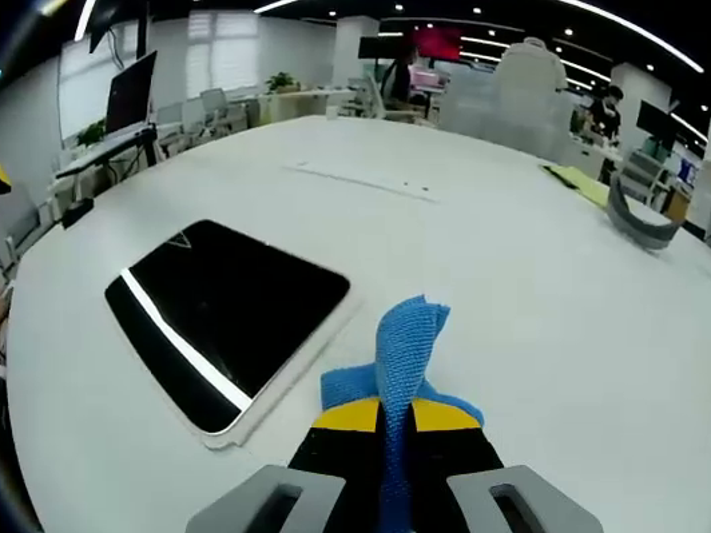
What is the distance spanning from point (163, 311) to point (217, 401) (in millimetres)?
104

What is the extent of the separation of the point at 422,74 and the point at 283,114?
77.56 inches

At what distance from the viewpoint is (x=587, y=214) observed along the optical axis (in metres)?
0.375

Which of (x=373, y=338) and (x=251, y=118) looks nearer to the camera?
(x=373, y=338)

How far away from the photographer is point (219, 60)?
3.463 meters

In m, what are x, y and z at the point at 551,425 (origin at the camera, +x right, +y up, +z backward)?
(0.118, -0.098, -0.121)

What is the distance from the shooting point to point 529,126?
0.721 meters

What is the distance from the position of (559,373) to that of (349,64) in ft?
21.106

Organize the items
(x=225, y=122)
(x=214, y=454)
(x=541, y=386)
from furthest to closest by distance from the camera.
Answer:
1. (x=225, y=122)
2. (x=541, y=386)
3. (x=214, y=454)

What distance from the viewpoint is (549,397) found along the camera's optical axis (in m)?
0.137

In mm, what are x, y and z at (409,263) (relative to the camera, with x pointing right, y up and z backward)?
(49, 2, -250)

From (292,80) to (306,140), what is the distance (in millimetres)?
3883

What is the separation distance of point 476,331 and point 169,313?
0.792 feet

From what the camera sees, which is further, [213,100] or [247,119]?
[247,119]

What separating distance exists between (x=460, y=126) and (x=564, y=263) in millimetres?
775

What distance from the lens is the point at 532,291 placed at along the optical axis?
218 mm

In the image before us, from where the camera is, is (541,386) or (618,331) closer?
(541,386)

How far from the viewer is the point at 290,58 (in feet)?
14.556

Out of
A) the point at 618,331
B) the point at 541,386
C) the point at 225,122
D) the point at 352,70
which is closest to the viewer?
the point at 541,386

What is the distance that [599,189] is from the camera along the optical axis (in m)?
0.524

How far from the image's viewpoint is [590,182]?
55.0 cm

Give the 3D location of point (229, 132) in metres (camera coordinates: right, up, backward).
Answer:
(-1.940, 2.003, -3.596)

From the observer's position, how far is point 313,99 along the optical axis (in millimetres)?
3651
